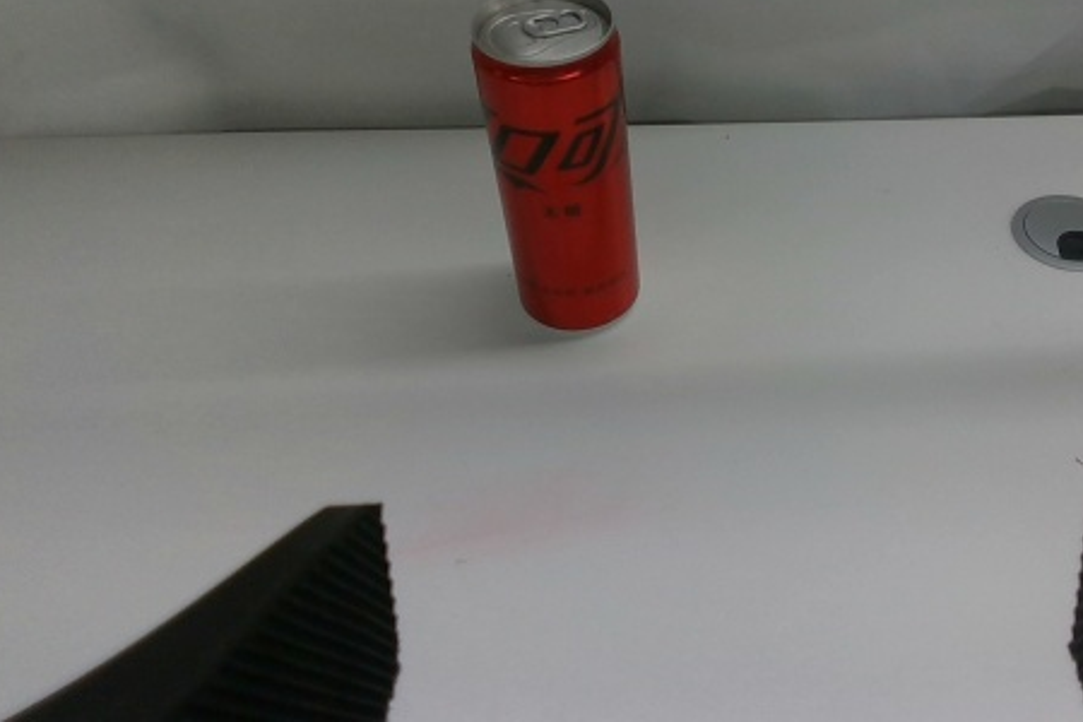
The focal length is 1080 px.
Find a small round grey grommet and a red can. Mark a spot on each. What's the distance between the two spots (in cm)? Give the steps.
Small round grey grommet: pixel (1069, 229), depth ≈ 55.0 cm
Red can: pixel (545, 37), depth ≈ 41.0 cm
Difference in the image plane ≈ 25.5 cm
Depth difference = 55.0 - 41.0 = 14.0 cm
Total distance = √(difference in the image plane² + depth difference²) = √(25.5² + 14.0²) = 29.1 cm
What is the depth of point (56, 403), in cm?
47.4
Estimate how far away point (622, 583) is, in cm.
40.3
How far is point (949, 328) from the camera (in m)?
0.502
